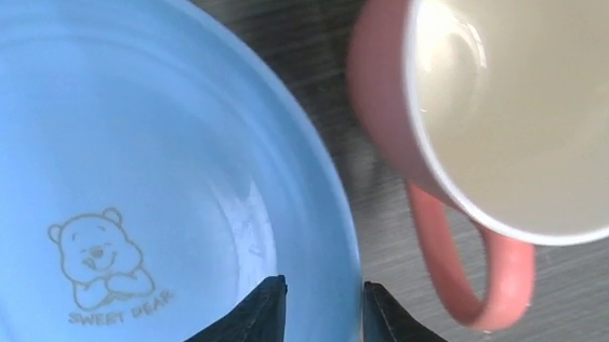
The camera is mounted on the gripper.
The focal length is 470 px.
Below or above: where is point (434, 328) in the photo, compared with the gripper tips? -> below
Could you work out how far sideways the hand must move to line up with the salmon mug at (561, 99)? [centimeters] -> 7.9 to the right
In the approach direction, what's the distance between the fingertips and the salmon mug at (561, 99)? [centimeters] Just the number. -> 5.2
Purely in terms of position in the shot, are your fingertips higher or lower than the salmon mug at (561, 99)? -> lower
